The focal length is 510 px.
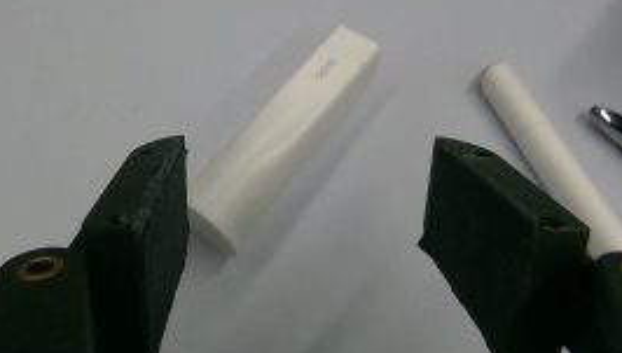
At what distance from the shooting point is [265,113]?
16.6 cm

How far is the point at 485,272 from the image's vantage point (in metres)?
0.09

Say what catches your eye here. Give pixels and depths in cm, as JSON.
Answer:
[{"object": "long white stick", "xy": [546, 160], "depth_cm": 17.6}, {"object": "short white block", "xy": [288, 134], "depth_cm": 16.4}]

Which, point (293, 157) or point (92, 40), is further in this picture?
point (92, 40)

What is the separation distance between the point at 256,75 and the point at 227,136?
30 millimetres

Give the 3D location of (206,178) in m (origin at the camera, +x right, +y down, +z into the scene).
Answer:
(-0.032, 0.001, 0.152)

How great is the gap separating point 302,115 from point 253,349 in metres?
0.07

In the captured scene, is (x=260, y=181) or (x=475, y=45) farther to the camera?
(x=475, y=45)

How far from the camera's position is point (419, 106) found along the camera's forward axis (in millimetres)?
194

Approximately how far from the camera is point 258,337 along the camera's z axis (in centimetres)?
15.7

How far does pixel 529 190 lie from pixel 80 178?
0.15 m

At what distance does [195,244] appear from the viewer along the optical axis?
169mm

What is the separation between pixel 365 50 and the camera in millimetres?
182

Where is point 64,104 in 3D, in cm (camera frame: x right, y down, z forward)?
(-9.9, -2.9, 19.4)

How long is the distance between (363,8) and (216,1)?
0.07m

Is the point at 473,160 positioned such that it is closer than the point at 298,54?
Yes

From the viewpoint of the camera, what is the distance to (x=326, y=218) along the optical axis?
0.17 metres

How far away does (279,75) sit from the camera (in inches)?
7.87
